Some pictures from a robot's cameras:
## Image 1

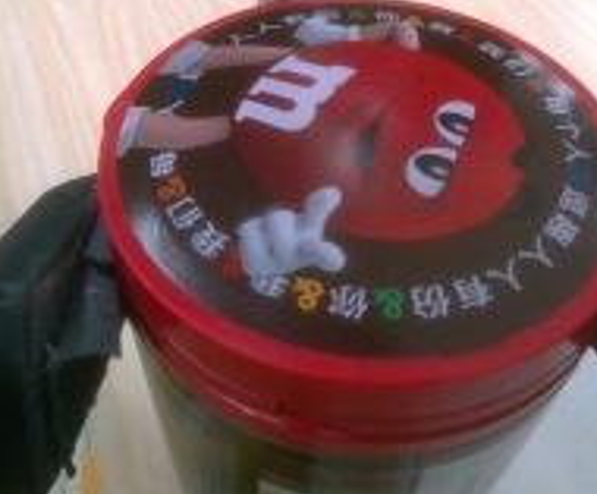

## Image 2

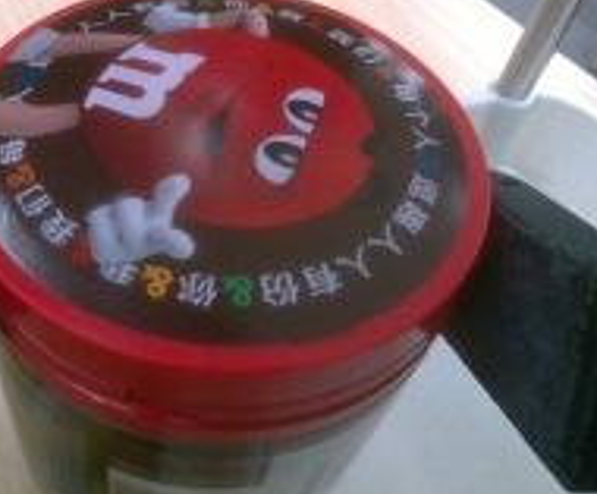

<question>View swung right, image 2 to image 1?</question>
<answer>no</answer>
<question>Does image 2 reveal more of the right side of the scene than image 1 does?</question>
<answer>yes</answer>
